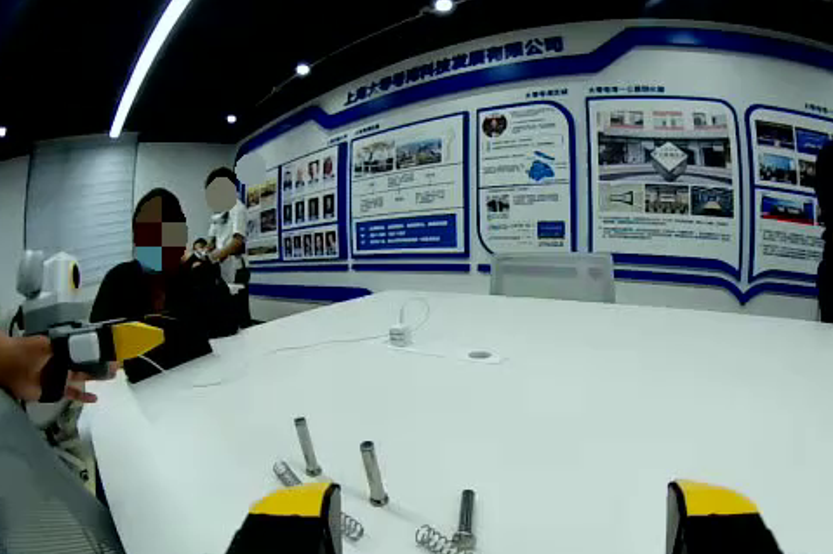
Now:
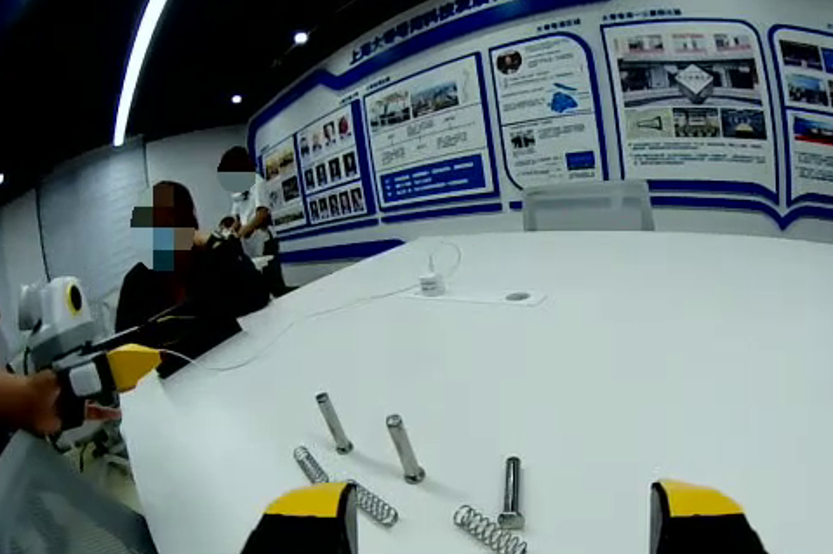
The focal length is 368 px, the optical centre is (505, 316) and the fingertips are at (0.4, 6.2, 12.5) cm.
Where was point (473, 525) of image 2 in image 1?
[433, 543]
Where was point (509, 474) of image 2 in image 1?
[464, 503]
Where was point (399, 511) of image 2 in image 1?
[364, 527]
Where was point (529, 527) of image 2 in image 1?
[483, 549]
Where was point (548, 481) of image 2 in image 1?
[502, 512]
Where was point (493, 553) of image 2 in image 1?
out of view
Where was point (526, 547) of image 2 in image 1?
out of view
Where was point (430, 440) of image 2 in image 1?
[395, 470]
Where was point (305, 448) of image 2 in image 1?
[285, 464]
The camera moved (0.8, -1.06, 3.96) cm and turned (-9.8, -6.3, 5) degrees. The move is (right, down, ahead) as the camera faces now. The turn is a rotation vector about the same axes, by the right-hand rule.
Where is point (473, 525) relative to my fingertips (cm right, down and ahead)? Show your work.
Same point in image 1: (433, 543)
Lens distortion: too large to triangulate
Estimated depth ~ 20.9 cm
Right of the camera ~ -2.0 cm
Down from the camera ~ 13.5 cm
From the fingertips = (right, down, depth) - fingertips = (-2.0, 13.5, 20.9) - (0.4, 6.2, 12.5) = (-2.4, 7.3, 8.4) cm
Between the fingers? no
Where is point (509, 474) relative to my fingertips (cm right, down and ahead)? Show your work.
Same point in image 1: (464, 503)
Lens distortion: too large to triangulate
Estimated depth ~ 23.3 cm
Right of the camera ~ 0.2 cm
Down from the camera ~ 10.8 cm
From the fingertips = (right, down, depth) - fingertips = (0.2, 10.8, 23.3) - (0.4, 6.2, 12.5) = (-0.2, 4.6, 10.8) cm
Between the fingers? no
